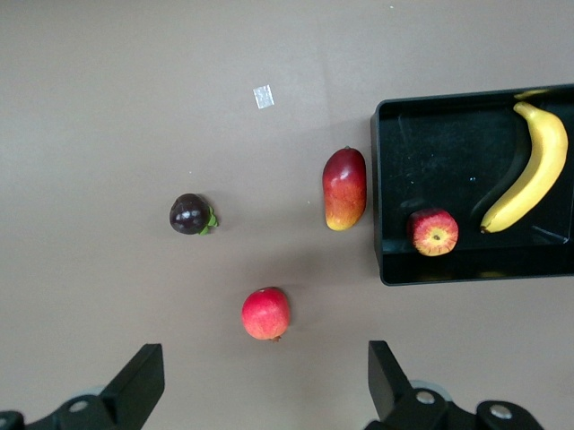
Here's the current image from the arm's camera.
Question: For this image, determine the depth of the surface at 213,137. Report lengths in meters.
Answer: The camera is 0.534 metres from the surface at 213,137.

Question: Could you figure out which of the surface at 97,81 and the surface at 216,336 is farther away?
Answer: The surface at 216,336, by depth.

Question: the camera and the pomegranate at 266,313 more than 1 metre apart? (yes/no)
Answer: no

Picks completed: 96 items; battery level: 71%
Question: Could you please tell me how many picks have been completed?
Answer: 96 items

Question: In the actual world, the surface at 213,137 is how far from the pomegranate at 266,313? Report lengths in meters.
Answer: About 0.282 metres, straight-line.

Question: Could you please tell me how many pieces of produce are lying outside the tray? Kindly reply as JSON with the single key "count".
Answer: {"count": 3}

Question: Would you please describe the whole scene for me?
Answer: The view looks down on a plain grey surface with several pieces of fruit and a dark purple item with a green stem end. A black tray on the right holds some of the produce, while the rest lies loose on the surface. Two dark gripper parts reach in from the bottom edge, and a small shiny square sticker is near the top.

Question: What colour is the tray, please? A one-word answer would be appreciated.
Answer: Black

